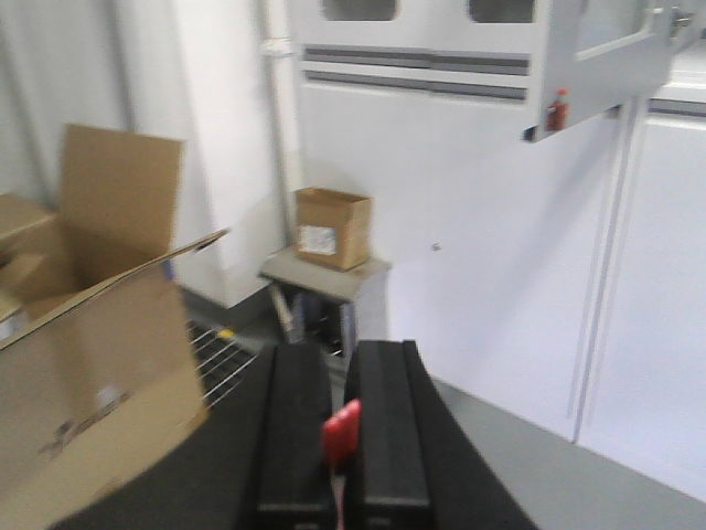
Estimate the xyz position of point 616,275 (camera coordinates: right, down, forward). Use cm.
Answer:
(57.8, 7.4, 115.0)

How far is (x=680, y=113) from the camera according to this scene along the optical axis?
957 mm

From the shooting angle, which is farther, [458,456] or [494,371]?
[494,371]

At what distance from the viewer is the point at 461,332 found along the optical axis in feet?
4.940

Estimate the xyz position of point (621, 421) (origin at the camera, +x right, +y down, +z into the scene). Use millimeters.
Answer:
(659, 425, 1288)

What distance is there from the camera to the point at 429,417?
0.088 meters

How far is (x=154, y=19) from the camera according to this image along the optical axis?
146.1cm

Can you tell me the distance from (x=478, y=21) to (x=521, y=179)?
34.5 centimetres

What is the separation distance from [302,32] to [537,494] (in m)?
1.287

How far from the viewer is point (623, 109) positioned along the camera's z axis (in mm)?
1012

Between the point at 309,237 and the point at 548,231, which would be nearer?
the point at 548,231

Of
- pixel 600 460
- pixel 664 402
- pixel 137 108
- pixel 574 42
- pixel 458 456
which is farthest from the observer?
pixel 137 108

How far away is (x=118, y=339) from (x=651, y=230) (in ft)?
3.383

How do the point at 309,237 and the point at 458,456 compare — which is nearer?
the point at 458,456

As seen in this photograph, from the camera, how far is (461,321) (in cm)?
148.8

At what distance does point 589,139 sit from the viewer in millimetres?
1072

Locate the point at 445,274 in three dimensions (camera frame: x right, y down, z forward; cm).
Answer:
(28.0, 9.1, 145.9)

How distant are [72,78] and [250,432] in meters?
1.489

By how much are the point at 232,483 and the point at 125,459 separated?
115.3cm

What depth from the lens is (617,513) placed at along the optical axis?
4.029ft

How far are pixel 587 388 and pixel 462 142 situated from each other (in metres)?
0.658

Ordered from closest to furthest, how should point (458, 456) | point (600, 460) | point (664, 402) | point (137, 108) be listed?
point (458, 456) < point (664, 402) < point (600, 460) < point (137, 108)

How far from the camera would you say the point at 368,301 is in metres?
1.536
